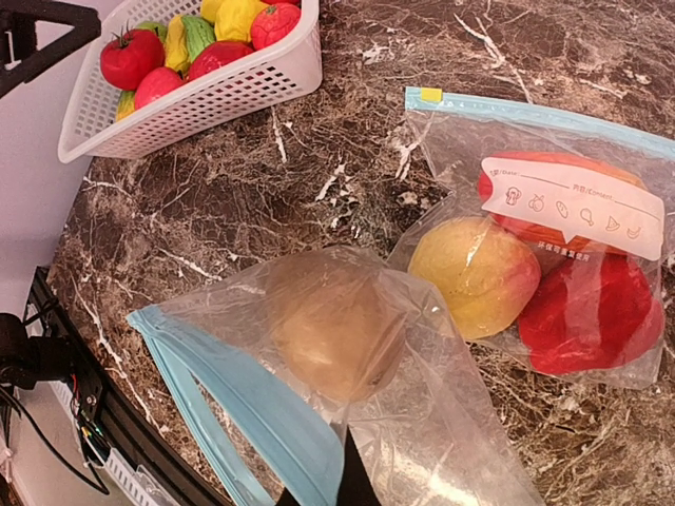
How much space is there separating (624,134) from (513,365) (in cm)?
17.5

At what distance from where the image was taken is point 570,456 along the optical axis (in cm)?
19.5

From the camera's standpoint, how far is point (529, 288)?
17.8 centimetres

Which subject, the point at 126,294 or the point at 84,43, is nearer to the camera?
the point at 84,43

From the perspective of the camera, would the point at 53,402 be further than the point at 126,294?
Yes

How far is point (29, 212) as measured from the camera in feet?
1.504

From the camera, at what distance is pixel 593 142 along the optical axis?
173 millimetres

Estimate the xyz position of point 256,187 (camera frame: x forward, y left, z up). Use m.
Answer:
(0.339, 0.068, 0.064)

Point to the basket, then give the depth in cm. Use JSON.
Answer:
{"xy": [243, 84], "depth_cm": 28.1}

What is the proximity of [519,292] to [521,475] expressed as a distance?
151mm

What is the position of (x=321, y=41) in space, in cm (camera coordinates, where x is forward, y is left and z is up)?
(34.6, 0.7, 23.0)

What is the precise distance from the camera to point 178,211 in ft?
1.231

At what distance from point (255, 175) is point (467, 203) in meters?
0.199

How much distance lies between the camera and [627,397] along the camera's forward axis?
187 millimetres

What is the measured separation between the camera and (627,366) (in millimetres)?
157

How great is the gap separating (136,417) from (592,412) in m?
0.448

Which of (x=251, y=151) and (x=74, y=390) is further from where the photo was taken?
(x=74, y=390)

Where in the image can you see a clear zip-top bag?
(464, 423)

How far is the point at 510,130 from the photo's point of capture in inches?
7.53
